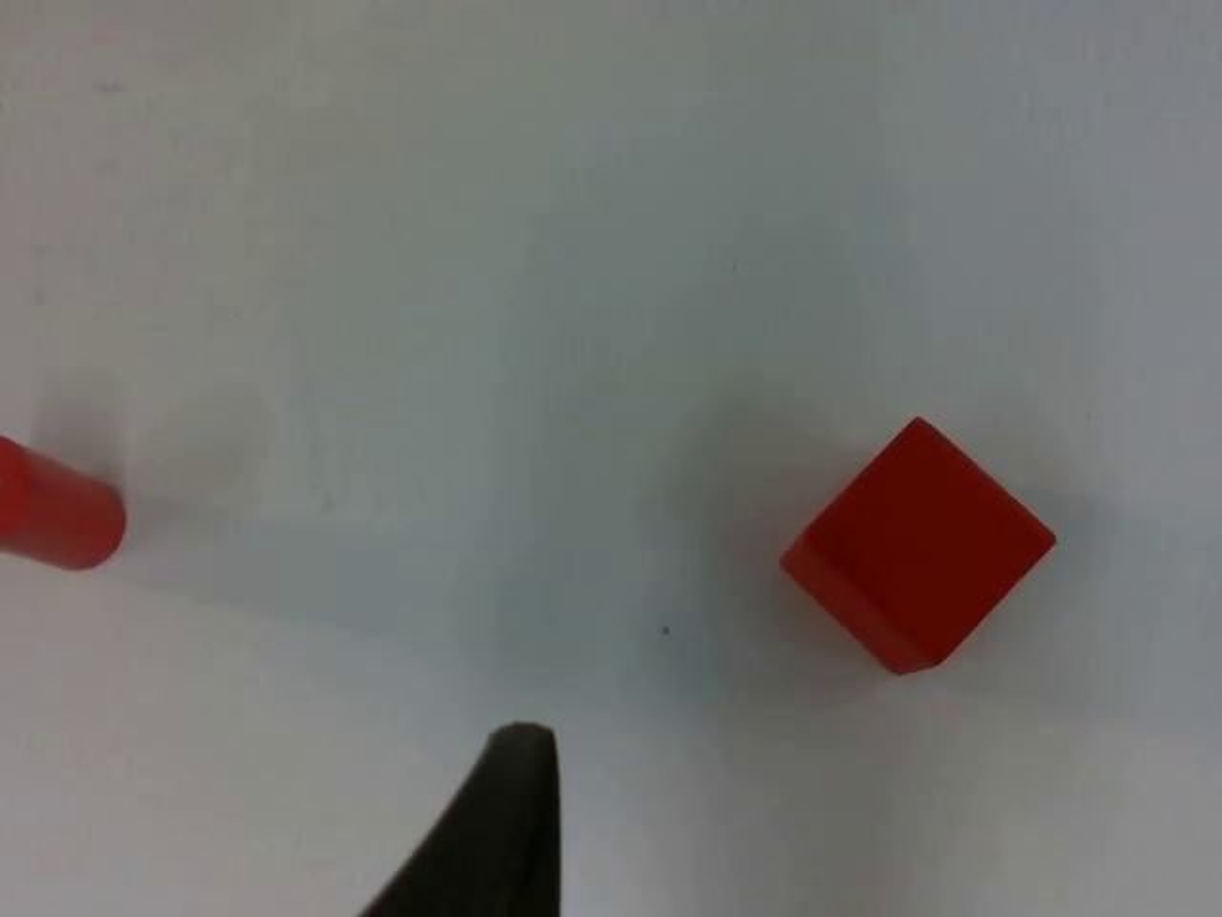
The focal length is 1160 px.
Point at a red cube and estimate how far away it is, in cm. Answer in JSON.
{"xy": [923, 545], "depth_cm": 31.1}
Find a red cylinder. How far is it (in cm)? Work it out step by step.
Pixel: (62, 516)
Edge pixels: (38, 558), (67, 469)
Size in the image = √((67 - 38)² + (558 - 469)²) = 94 px
Actual size ≈ 2.7 cm
Distance = focal length · actual size / size in the image = 1160 · 2.7 / 94 = 33.3 cm
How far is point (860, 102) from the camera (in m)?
0.398
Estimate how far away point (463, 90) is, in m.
0.403
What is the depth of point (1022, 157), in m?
0.392
